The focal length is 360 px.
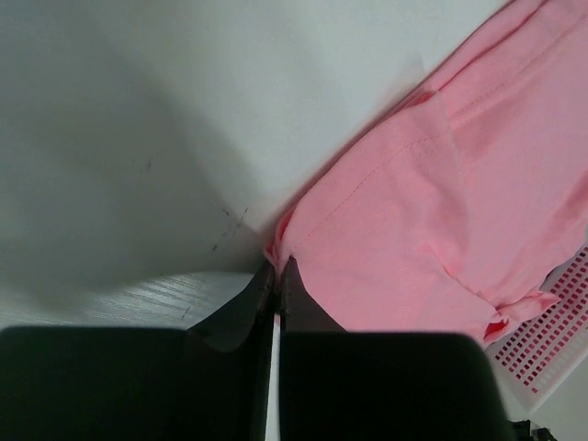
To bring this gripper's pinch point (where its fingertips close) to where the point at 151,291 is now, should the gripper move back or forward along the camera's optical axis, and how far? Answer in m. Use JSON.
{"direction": "back", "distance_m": 0.029}

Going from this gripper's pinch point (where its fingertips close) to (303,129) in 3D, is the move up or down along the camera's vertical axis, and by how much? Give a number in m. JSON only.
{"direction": "up", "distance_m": 0.049}

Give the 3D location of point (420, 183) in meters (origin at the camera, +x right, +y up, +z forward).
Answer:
(0.062, 0.020, 0.178)

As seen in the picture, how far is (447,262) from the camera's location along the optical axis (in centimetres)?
25.5

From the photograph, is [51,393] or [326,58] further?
[326,58]

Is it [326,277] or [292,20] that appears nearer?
[292,20]

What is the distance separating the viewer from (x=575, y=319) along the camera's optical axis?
572mm

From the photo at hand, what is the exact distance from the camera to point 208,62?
0.305 ft

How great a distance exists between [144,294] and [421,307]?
0.715ft

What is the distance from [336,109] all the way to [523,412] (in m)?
0.689

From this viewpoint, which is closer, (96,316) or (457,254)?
(96,316)

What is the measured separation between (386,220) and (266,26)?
0.111m

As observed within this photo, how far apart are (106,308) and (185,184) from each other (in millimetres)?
47

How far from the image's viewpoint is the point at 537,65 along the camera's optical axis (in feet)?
0.607

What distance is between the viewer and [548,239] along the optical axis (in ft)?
1.345

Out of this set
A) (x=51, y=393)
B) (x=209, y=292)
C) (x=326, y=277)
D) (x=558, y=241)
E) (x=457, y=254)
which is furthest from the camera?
(x=558, y=241)

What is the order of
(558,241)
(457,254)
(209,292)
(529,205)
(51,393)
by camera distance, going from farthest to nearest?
(558,241) → (529,205) → (457,254) → (209,292) → (51,393)

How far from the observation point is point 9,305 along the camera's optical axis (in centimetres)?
9.4

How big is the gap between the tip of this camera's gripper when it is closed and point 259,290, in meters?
0.043

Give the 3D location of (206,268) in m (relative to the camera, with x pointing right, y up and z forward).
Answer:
(-0.032, -0.016, 0.130)

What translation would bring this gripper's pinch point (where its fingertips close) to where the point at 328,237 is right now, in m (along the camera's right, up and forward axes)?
(0.021, 0.011, 0.011)

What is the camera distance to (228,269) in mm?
137

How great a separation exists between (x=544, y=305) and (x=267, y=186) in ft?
1.984

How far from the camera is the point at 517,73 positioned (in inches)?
7.07

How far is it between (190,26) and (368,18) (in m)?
0.060

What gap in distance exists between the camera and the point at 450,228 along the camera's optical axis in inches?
8.77

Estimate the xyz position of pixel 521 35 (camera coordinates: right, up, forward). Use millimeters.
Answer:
(105, 87, 165)
